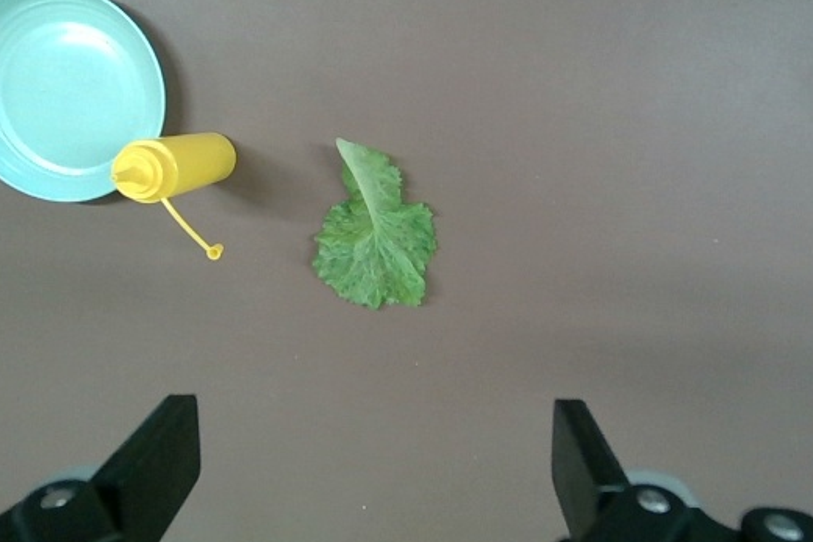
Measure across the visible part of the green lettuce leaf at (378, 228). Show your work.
Real size: about 14.0 cm
Opposite edges: (362, 304), (392, 165)
Size in the image = sqrt((392 - 362)^2 + (304 - 165)^2) = 142 px
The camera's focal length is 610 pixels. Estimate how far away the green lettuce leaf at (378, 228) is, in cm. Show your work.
Distance from the camera = focal length * real size / size in the image = 610 * 14.0 / 142 = 60.1 cm
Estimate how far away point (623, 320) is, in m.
0.592
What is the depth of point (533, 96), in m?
0.563
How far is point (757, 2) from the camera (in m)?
0.545
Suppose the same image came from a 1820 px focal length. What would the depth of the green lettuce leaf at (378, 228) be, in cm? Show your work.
Distance from the camera = focal length * real size / size in the image = 1820 * 14.0 / 142 = 179.4 cm
